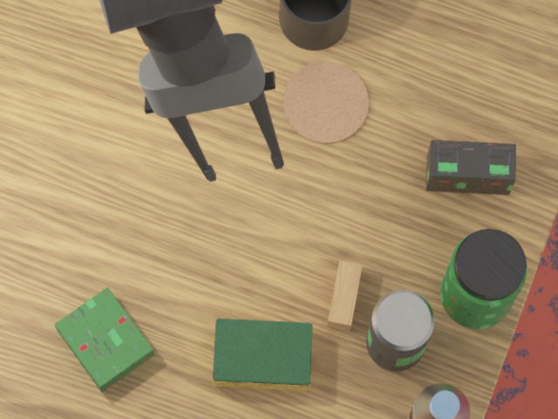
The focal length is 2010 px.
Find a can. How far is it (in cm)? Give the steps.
Position in the image: (399, 330)
Opposite edges: (370, 323), (429, 338)
Size in pixels = √((429 - 370)² + (338 - 323)²) = 61 px
True size ≈ 6.4 cm
Distance = focal length × true size / size in pixels = 2010 × 6.4 / 61 = 210.9 cm
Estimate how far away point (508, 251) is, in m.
2.109
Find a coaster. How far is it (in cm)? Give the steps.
Position in the image: (325, 102)
Opposite edges: (283, 103), (368, 103)
Size in pixels = 368 - 283 = 85 px
True size ≈ 9.7 cm
Distance = focal length × true size / size in pixels = 2010 × 9.7 / 85 = 229.4 cm
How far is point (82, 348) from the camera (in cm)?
219.0
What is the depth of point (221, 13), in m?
2.330
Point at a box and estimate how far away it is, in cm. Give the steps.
Position in the image: (471, 167)
Opposite edges: (426, 165), (515, 169)
Size in pixels = √((515 - 426)² + (169 - 165)²) = 89 px
True size ≈ 9.8 cm
Distance = focal length × true size / size in pixels = 2010 × 9.8 / 89 = 221.3 cm
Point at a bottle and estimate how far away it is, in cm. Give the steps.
Position in the image: (440, 403)
Opposite edges: (415, 401), (467, 401)
Size in pixels = 467 - 415 = 52 px
True size ≈ 5.5 cm
Distance = focal length × true size / size in pixels = 2010 × 5.5 / 52 = 212.6 cm
